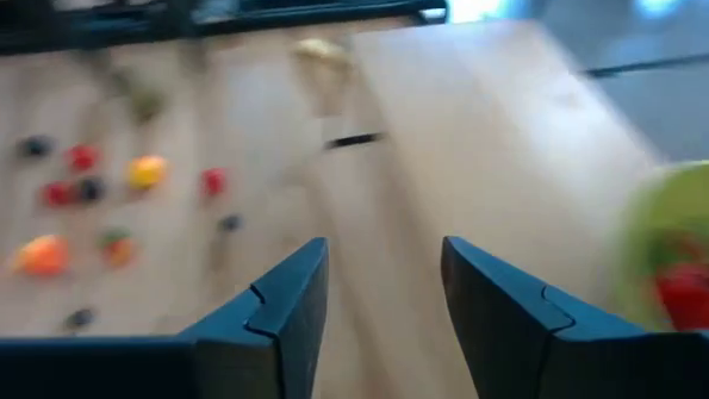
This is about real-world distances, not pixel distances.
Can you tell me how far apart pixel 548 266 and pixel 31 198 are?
18.73 inches

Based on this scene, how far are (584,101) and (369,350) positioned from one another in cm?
27.6

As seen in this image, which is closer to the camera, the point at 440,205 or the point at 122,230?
the point at 440,205

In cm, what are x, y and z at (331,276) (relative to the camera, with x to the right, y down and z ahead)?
(-2.1, 7.3, 37.1)

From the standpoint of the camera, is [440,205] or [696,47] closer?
[440,205]

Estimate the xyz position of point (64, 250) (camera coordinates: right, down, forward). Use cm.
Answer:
(-27.3, 4.8, 36.5)

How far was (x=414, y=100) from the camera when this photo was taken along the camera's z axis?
11.92 inches

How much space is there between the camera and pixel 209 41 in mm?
560

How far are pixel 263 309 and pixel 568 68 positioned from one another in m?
0.370

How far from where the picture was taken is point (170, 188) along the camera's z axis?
16.25 inches

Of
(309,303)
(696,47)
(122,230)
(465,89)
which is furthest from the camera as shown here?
(696,47)

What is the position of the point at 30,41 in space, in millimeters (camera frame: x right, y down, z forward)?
(-434, -212, 513)

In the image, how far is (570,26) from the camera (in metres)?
2.227

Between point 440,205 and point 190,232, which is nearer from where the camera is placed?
point 440,205

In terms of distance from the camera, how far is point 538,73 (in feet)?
1.099

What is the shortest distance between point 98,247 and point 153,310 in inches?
3.55

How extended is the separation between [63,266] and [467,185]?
0.363 m

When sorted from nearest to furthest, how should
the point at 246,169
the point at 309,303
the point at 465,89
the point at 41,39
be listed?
the point at 309,303
the point at 465,89
the point at 246,169
the point at 41,39

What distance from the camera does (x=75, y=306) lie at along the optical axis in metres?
0.337

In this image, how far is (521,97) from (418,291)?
19.4 cm

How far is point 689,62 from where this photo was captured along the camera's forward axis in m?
2.096

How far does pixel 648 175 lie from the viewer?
27.4 cm

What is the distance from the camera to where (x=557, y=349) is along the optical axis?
5.9 cm
